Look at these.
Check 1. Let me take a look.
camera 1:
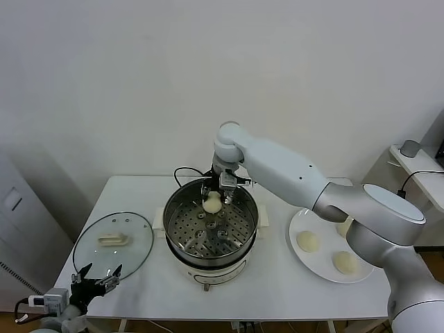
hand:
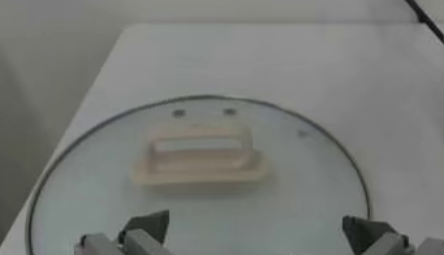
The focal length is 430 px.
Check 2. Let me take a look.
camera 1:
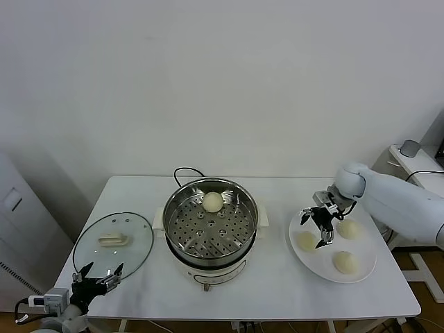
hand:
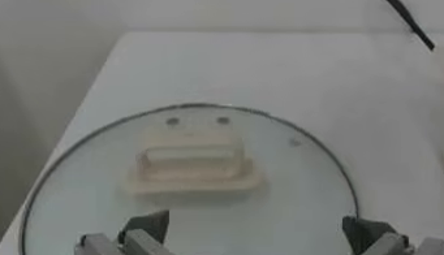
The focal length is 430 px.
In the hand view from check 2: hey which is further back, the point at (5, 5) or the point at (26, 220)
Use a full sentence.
Of the point at (5, 5) and the point at (26, 220), the camera is farther from the point at (5, 5).

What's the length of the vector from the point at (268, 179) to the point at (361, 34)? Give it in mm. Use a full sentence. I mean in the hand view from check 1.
The distance of the point at (268, 179) from the point at (361, 34) is about 335 millimeters.

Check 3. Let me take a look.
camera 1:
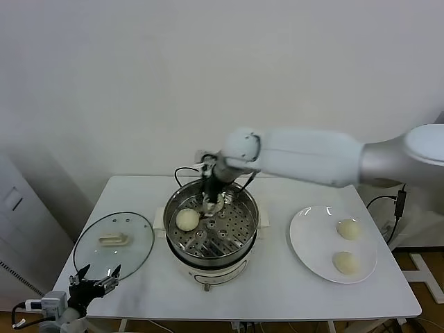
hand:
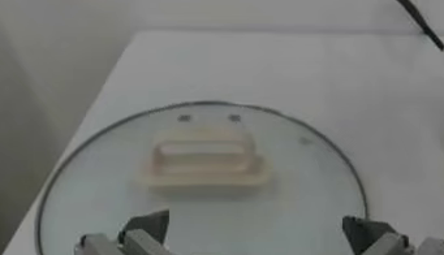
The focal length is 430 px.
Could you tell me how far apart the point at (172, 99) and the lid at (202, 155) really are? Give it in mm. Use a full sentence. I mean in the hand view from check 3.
distance from the point at (172, 99) to the lid at (202, 155) is roughly 161 millimeters

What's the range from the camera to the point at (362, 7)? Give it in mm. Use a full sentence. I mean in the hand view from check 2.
Measured from the camera, the point at (362, 7) is 629 millimeters away.

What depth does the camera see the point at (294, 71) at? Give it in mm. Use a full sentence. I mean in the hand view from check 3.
The camera is separated from the point at (294, 71) by 563 millimeters.

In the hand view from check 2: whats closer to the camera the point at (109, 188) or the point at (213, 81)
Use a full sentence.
Of the point at (213, 81) and the point at (109, 188), the one nearer the lens is the point at (109, 188).

